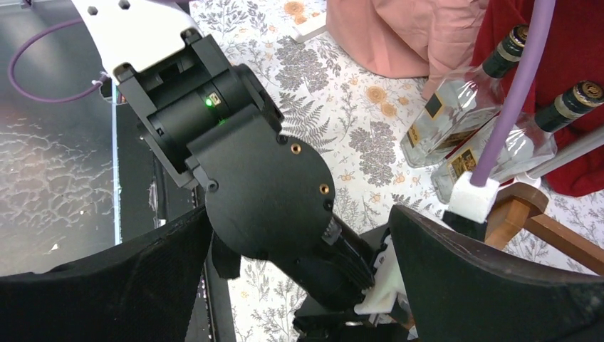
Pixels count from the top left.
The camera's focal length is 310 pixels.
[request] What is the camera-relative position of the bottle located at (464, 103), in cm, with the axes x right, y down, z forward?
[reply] (20.3, -9.0, 38.9)
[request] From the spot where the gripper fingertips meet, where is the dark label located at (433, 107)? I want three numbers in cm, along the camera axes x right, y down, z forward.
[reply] (18.4, -11.4, 28.9)
